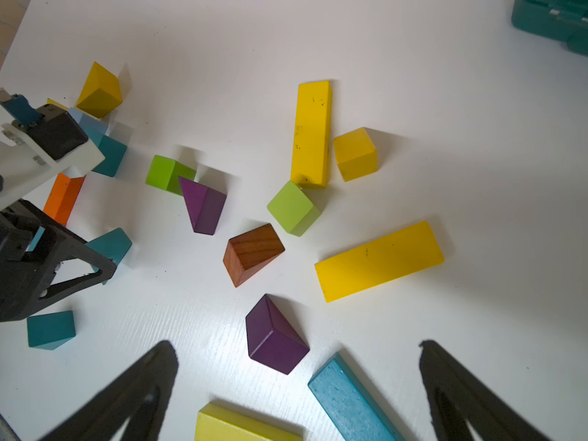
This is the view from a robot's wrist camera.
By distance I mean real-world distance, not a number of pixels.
What is the distance between the spot at pixel 159,388 and the spot at pixel 404,265, measured point to point? Tell me briefly. -> Estimated: 16.0 centimetres.
Is the spot at pixel 178,253 nearer to the camera than the spot at pixel 404,265, or the other way round? Tell me briefly. -> The spot at pixel 404,265, I think.
What's the depth to the spot at pixel 130,32? Tell me briefly. -> Around 34.0 centimetres.
